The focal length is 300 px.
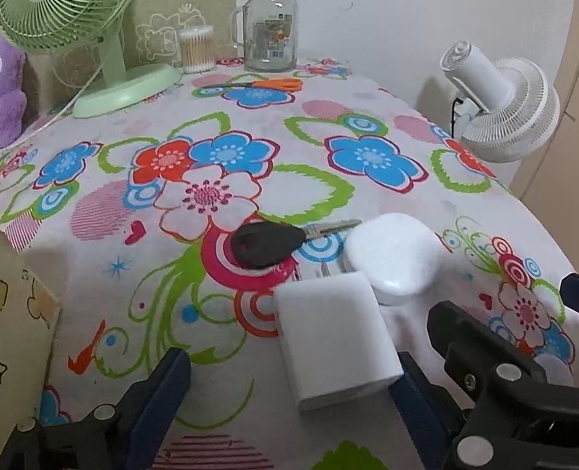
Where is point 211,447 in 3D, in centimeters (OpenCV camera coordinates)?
(-2.9, 7.9, 8.9)

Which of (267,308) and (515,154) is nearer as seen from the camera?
(267,308)

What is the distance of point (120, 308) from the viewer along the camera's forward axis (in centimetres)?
13.0

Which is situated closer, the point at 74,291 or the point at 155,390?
the point at 155,390

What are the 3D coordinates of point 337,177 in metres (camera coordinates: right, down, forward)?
(0.033, -0.041, 0.206)

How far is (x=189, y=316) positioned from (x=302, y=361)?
6.2 cm

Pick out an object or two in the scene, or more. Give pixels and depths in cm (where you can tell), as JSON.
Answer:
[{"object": "white rectangular block", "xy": [336, 341], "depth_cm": 9.9}, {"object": "white rounded case", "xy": [392, 253], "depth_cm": 13.6}, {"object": "flowered tablecloth", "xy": [235, 370], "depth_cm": 11.3}, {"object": "glass jar", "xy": [271, 28]}, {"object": "black-headed key", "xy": [267, 243], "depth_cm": 15.8}, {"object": "cotton swab tub", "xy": [197, 50], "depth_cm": 39.2}]

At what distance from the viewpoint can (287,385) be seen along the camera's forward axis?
4.29 inches

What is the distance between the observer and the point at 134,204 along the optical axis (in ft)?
0.60

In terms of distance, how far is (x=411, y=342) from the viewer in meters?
0.12

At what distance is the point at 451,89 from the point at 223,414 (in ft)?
2.82

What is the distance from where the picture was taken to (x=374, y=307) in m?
0.11

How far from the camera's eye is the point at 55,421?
85mm

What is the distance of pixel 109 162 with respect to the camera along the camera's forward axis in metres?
0.23

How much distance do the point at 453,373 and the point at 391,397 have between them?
4.1 cm

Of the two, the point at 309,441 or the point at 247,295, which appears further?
the point at 247,295

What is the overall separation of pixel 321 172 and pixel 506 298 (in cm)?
14.7

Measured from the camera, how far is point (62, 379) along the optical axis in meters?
0.10
